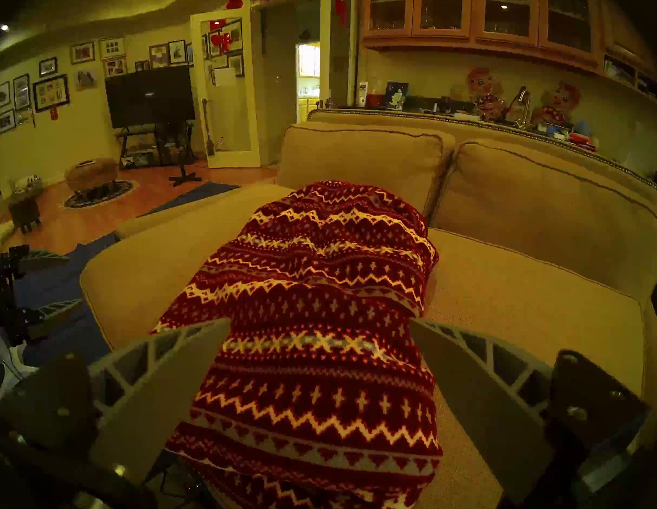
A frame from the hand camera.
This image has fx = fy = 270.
Of the point at (344, 396) and the blanket at pixel (315, 322), which is a longer way from the camera? Return JSON.
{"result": "blanket at pixel (315, 322)"}
What's the camera's distance to the point at (214, 131) (m)? Return JSON.
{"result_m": 3.60}
How far off is the point at (116, 45) from whoever took this picture (m)? Return JSON.
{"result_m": 3.23}
